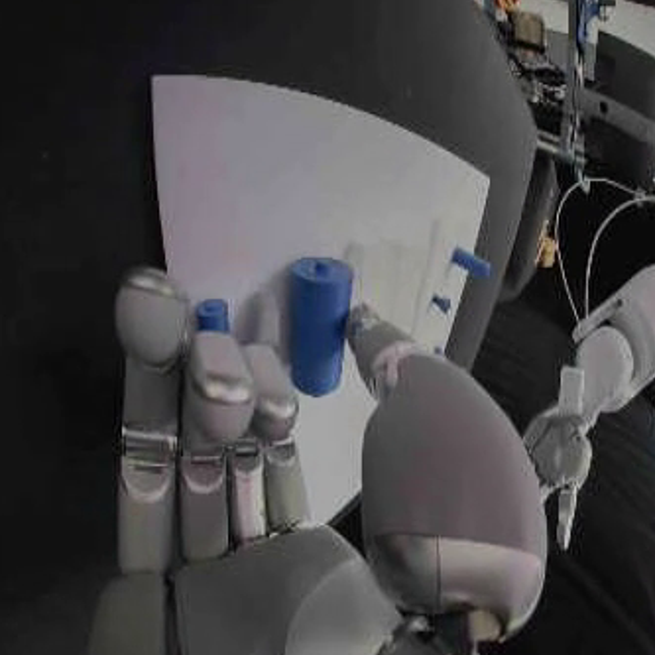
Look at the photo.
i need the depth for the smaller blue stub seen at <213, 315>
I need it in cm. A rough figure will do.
10 cm

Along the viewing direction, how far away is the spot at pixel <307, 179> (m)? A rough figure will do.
0.13 m

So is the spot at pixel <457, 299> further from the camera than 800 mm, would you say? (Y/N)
N

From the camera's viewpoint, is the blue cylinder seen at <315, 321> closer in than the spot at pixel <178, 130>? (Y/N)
N

